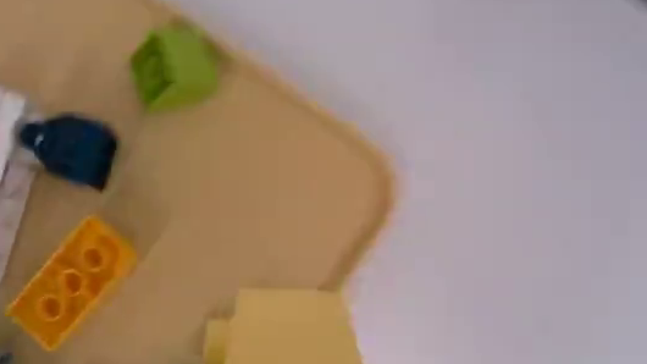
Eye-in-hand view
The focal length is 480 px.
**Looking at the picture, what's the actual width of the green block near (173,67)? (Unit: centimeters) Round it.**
5 cm

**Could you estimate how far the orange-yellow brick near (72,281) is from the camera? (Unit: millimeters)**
237 mm

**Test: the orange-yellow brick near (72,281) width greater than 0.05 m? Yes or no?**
no

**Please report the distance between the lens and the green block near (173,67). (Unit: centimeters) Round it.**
23 cm

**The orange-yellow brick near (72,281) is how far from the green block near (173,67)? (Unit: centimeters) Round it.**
12 cm

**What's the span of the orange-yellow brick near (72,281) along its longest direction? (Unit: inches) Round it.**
3 in

